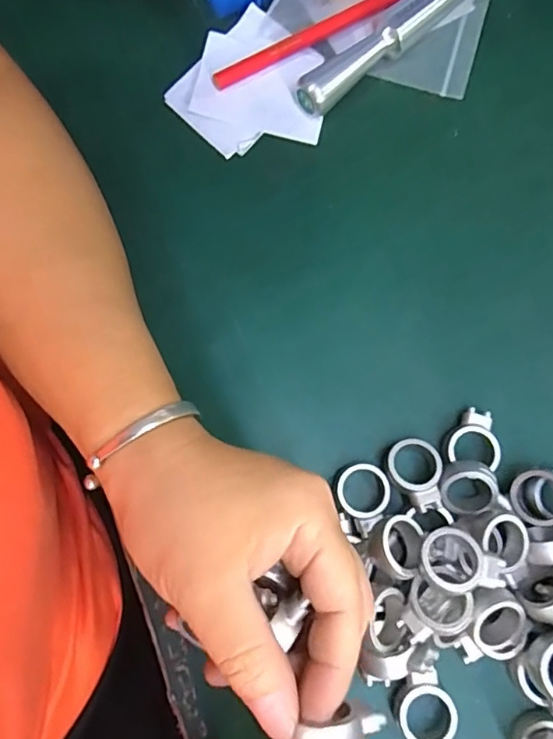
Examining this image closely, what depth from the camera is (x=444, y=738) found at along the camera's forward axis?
0.790 ft

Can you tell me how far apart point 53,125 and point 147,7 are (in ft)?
0.408

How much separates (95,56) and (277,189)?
0.134 m

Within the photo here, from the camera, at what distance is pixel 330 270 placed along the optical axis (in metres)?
0.284

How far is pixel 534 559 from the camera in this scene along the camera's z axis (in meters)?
0.244

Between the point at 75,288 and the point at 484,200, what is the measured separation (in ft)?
0.715

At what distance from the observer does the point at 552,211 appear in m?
0.290

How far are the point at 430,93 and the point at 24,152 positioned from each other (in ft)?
0.721

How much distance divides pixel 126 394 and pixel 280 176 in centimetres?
15.7

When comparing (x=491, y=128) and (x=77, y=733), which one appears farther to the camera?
(x=77, y=733)

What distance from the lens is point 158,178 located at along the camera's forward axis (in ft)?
0.964

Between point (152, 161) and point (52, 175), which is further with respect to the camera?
point (152, 161)

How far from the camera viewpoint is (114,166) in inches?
11.63

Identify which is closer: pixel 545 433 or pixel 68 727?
pixel 545 433

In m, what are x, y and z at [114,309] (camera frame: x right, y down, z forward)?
(-0.068, -0.025, 0.220)

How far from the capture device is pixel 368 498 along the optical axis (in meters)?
0.257

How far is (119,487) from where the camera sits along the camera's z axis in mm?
197

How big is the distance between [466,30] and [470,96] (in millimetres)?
41

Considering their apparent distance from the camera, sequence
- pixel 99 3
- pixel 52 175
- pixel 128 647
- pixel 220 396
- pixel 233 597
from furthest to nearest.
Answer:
pixel 128 647 > pixel 99 3 > pixel 220 396 > pixel 52 175 > pixel 233 597

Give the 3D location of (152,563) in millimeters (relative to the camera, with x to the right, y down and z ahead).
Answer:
(-43, 66, 186)

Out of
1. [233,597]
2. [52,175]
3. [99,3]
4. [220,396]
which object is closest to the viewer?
[233,597]

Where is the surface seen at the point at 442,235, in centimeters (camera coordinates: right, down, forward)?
(8.9, -7.2, 28.4)

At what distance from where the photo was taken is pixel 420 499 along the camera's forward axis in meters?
0.249
